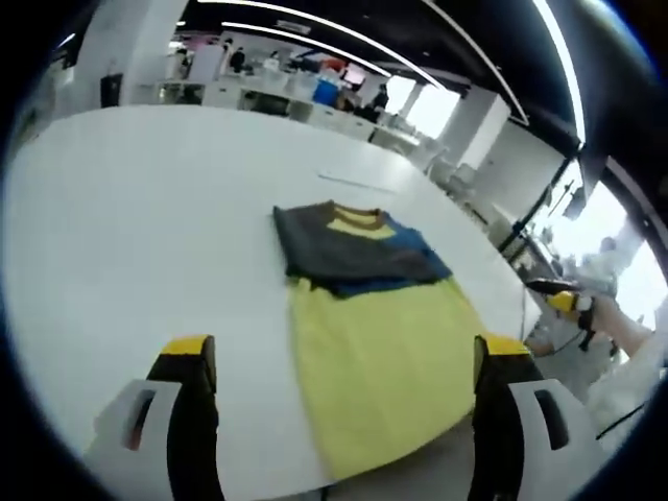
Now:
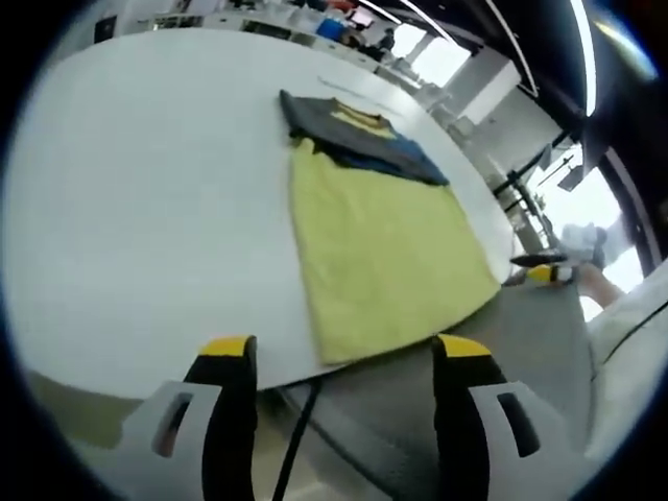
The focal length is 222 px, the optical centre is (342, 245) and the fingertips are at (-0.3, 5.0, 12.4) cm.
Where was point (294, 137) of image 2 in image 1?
[291, 276]
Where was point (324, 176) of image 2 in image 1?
[322, 316]
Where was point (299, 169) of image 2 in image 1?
[297, 314]
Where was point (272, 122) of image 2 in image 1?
[268, 248]
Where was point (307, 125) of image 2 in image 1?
[303, 259]
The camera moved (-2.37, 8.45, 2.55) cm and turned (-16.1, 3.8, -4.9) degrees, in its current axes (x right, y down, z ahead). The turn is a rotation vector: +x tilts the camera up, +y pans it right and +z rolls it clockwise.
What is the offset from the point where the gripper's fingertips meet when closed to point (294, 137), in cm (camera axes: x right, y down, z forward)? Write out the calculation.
Same point in image 1: (291, 276)
Lens distortion: too large to triangulate
Depth by eye ≈ 24.5 cm
Right of the camera ≈ -5.9 cm
Down from the camera ≈ -13.3 cm
Offset = (right, down, depth) − fingertips = (-5.9, -13.3, 24.5) − (-0.3, 5.0, 12.4) = (-5.6, -18.3, 12.1) cm
Would closing now pinch that exact spot? no
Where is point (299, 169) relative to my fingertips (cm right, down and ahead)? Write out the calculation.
Same point in image 1: (297, 314)
Lens distortion: too large to triangulate
Depth by eye ≈ 21.7 cm
Right of the camera ≈ -4.5 cm
Down from the camera ≈ -7.9 cm
Offset = (right, down, depth) − fingertips = (-4.5, -7.9, 21.7) − (-0.3, 5.0, 12.4) = (-4.2, -12.9, 9.3) cm
Would closing now pinch that exact spot? no
